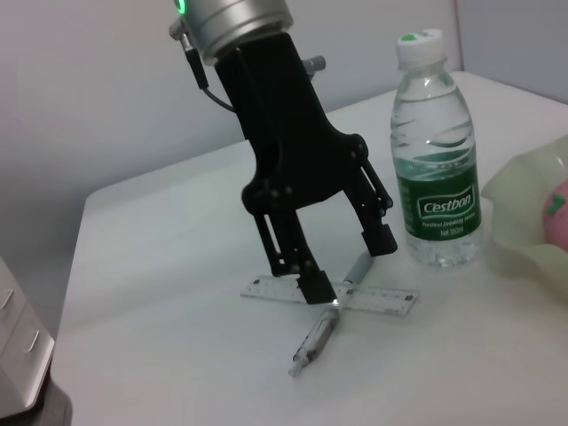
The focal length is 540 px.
The photo places the spot at pixel (169, 395) at a depth of 38.5 centimetres.
The photo places the spot at pixel (550, 163) at a depth of 44.7 centimetres.
The photo places the spot at pixel (316, 153) at a depth of 31.0 centimetres.
The photo places the spot at pixel (182, 358) at a depth of 41.7 centimetres.
The photo places the spot at pixel (482, 409) at a depth of 31.3 centimetres.
The photo places the spot at pixel (492, 413) at a depth of 30.9 centimetres.
Looking through the camera, the spot at pixel (14, 242) is about 80.2 centimetres away.
distance from the spot at pixel (169, 395) to the spot at pixel (482, 409) is roughly 21.0 centimetres
